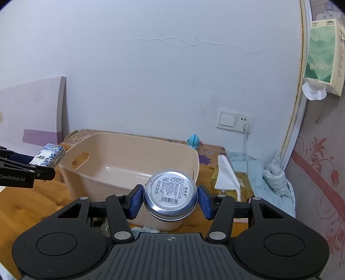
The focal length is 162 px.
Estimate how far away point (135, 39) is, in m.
0.56
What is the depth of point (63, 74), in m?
0.63
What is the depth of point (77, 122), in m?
0.75
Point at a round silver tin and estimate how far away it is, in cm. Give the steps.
Position in the image: (171, 195)
Opposite edges: (143, 196), (197, 196)
Span in pixels = 197 - 143 = 54 px
Actual span ≈ 4.3 cm
Depth = focal length · actual span / span in pixels = 162 · 4.3 / 54 = 12.9 cm
